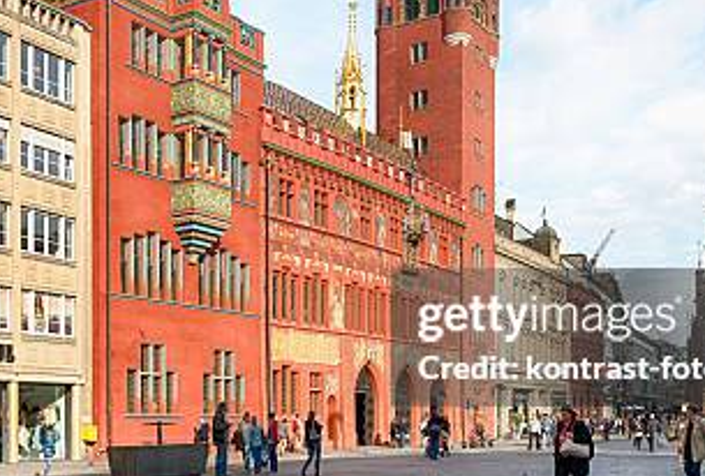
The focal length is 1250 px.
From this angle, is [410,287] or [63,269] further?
[410,287]

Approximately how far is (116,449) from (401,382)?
4813 cm

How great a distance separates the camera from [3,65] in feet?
147

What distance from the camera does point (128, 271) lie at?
49515mm

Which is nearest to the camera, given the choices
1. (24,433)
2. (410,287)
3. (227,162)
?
(24,433)

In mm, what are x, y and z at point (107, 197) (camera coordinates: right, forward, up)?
(-9626, 48542, 1581)

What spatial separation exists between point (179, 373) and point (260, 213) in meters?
10.4

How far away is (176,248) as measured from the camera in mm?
52902

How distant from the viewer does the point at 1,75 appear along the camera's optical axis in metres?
44.6

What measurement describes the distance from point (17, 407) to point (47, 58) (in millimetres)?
13216

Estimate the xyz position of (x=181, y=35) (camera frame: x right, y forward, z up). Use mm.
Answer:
(-7398, 53374, 8749)

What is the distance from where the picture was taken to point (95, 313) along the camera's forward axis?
158 ft

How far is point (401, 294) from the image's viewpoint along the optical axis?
7571 cm

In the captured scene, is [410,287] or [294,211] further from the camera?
[410,287]

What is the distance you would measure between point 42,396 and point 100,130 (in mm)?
10569

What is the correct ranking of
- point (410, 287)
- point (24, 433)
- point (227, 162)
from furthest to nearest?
point (410, 287)
point (227, 162)
point (24, 433)

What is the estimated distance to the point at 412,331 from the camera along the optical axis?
7719 cm

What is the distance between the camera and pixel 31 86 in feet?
151

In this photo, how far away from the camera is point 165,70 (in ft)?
173

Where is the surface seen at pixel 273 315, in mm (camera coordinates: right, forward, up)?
(-3835, 60757, -3748)

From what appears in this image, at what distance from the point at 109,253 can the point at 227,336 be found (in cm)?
966

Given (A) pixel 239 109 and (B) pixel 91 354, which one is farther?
(A) pixel 239 109

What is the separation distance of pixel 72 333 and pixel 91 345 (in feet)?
3.14
